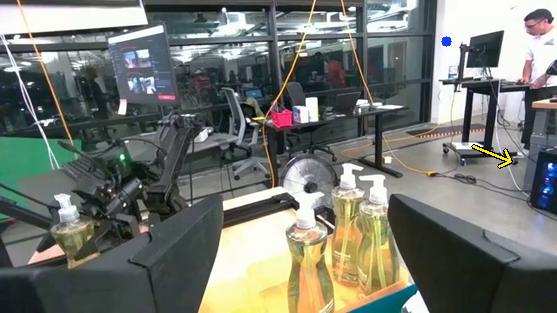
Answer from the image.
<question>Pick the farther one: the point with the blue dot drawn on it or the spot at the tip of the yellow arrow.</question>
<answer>the point with the blue dot drawn on it</answer>
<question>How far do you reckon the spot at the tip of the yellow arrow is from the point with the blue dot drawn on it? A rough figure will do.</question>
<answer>about 255cm</answer>
